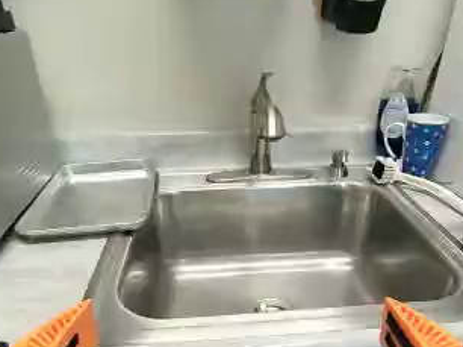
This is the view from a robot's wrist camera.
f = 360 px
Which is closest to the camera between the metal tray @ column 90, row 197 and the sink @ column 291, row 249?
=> the metal tray
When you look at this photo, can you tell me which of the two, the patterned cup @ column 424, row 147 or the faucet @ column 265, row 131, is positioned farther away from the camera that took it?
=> the patterned cup
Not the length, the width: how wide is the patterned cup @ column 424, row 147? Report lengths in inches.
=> 3.0 inches
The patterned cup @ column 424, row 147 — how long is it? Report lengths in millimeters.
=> 139 millimeters
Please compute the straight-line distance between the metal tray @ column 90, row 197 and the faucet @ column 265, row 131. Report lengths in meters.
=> 0.417 meters
